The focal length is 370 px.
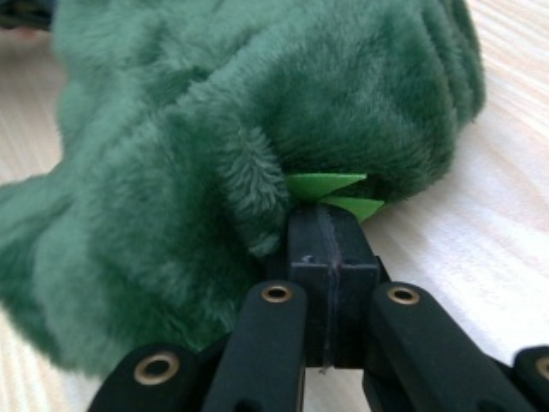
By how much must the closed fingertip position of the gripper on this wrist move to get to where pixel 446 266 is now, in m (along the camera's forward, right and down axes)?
(0.010, 0.047, 0.014)

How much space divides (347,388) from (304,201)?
0.058 meters

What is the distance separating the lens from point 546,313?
0.361ft

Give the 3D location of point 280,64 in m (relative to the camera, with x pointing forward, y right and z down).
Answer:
(0.096, 0.002, -0.036)

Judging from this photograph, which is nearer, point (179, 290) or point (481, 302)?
point (179, 290)

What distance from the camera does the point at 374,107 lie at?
0.334ft

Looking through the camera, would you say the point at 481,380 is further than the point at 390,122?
No

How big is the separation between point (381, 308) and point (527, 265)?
8.1cm

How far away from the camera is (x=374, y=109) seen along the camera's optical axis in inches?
4.01

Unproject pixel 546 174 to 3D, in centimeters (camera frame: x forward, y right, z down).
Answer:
(13.0, 9.6, -1.1)

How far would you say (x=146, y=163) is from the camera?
9.6cm

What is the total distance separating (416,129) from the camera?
4.25 inches

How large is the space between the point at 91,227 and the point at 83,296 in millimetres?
16

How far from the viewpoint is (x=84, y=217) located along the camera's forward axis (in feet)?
0.263

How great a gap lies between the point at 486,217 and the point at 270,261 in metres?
0.084

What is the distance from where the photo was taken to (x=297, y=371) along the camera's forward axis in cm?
5.2

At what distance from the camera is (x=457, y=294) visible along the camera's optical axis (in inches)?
4.65

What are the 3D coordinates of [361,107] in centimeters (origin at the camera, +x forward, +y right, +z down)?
(10.1, 2.4, -2.7)

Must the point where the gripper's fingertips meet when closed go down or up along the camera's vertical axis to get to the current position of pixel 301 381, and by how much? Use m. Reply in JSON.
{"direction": "down", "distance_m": 0.019}

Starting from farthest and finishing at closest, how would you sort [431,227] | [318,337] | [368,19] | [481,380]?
[431,227] → [368,19] → [318,337] → [481,380]

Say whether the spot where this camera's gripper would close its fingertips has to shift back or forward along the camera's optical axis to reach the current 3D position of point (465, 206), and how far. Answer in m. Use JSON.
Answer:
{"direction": "forward", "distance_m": 0.018}

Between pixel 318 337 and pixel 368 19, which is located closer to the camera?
pixel 318 337

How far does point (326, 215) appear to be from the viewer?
95mm

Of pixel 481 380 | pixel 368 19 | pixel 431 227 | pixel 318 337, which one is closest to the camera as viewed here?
pixel 481 380

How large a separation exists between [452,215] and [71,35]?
142 millimetres

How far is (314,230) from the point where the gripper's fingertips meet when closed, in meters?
0.025

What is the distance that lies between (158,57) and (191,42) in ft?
0.034
